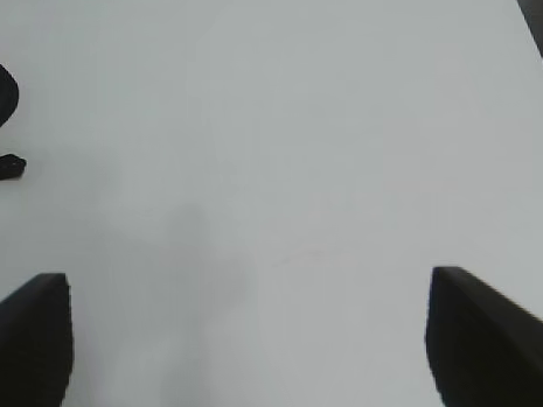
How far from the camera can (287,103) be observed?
0.47 meters

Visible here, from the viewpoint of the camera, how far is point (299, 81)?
481 millimetres

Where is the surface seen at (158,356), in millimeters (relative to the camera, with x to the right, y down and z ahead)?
(-65, 87, 347)

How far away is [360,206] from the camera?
1.333 feet

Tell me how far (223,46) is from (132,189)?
167mm

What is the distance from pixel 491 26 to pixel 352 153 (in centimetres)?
19.2

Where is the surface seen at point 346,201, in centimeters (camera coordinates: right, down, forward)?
(5.0, -0.2, 40.9)

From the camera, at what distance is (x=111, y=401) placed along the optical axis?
33.3 centimetres

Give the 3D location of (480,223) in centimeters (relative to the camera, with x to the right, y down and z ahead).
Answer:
(13.4, 1.2, 39.7)

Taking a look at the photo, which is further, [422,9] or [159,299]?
[422,9]

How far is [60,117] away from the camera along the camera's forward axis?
459mm

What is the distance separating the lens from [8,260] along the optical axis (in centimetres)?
38.4

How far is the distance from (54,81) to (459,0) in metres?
0.36

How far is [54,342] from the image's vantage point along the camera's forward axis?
110 millimetres

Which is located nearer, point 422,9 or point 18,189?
point 18,189

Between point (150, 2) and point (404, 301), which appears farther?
point (150, 2)

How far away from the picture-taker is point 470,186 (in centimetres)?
41.5

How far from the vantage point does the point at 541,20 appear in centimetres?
73.6

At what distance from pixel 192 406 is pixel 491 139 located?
0.28 metres

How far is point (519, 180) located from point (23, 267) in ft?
1.09

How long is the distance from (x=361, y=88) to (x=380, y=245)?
5.77 inches
